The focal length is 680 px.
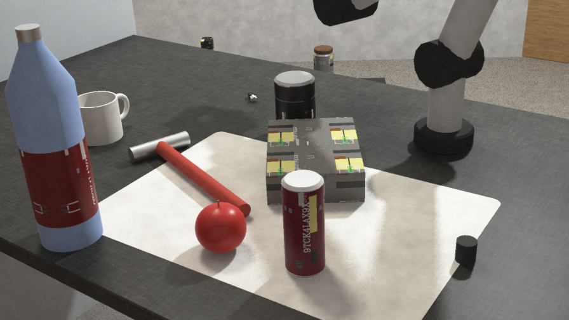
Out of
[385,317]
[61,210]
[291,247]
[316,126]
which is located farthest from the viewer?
[316,126]

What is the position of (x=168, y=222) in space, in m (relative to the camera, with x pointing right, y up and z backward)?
(-0.173, -0.093, -1.016)

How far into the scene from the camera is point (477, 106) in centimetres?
135.9

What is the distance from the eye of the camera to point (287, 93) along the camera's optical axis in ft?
3.976

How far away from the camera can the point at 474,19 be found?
1052 millimetres

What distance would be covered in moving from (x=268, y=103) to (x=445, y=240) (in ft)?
1.911

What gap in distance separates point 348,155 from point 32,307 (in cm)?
116.6

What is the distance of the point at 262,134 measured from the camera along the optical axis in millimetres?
1282

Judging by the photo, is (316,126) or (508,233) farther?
(316,126)

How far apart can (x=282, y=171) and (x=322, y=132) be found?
0.152 metres

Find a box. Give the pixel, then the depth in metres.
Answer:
[317, 154], 1.082 metres

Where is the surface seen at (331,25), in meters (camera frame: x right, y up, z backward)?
(0.082, 0.235, -1.187)

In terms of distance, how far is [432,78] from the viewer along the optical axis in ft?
3.710

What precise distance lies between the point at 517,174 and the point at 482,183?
0.067m

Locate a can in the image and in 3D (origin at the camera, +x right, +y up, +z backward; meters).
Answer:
(303, 223), at (0.024, -0.078, -0.841)

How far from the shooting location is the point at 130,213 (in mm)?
1045

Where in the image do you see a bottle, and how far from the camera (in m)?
[52, 145], 0.885 m

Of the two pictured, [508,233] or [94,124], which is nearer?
[508,233]

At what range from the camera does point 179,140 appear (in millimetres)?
1227

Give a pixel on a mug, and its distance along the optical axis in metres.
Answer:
[102, 117], 1.245 metres

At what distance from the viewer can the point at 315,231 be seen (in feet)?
2.793
